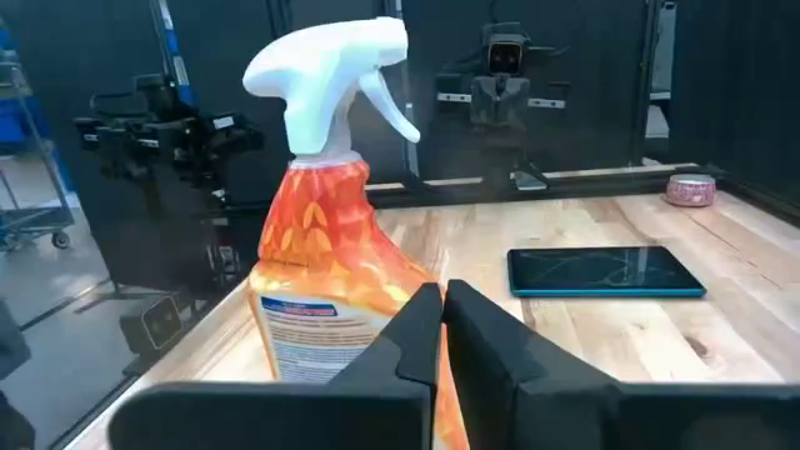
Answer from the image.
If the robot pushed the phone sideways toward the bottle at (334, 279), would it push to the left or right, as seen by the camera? left
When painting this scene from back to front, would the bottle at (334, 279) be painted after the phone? yes
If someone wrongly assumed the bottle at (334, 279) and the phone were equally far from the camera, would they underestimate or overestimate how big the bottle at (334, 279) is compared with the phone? overestimate
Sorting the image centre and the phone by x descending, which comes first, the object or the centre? the object
